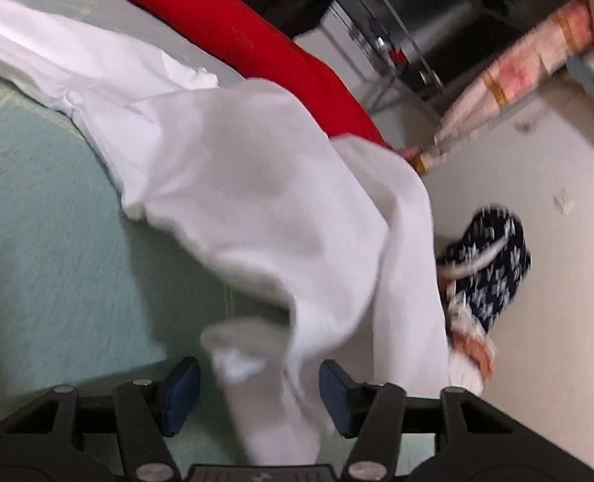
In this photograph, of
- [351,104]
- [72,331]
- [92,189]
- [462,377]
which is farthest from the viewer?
[462,377]

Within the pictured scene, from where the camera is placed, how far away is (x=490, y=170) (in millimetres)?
1664

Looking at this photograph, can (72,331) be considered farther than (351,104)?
No

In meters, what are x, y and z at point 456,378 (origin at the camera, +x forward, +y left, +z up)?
(1.035, -0.530, -0.430)

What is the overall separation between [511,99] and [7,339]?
7.176 ft

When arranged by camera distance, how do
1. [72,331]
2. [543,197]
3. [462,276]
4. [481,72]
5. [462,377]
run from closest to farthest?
[72,331]
[462,377]
[462,276]
[543,197]
[481,72]

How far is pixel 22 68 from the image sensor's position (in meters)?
0.137

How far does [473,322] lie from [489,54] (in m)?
1.983

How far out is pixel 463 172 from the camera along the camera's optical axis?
1.770m

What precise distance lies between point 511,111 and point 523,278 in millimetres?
1017

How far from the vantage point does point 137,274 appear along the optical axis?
136mm

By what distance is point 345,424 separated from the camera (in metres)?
0.097

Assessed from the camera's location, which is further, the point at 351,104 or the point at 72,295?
the point at 351,104

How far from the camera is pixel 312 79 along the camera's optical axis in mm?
742

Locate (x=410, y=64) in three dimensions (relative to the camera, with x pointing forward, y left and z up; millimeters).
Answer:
(2247, -815, 1254)

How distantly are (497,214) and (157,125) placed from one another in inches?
52.07

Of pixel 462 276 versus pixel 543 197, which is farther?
pixel 543 197

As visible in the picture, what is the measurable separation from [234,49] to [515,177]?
5.072 feet

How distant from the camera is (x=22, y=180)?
10.9 centimetres

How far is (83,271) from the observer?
11.2 cm

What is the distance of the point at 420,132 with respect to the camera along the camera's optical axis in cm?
213.0

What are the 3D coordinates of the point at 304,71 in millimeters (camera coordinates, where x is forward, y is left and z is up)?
(715, -21, 364)

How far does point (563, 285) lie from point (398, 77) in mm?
1825
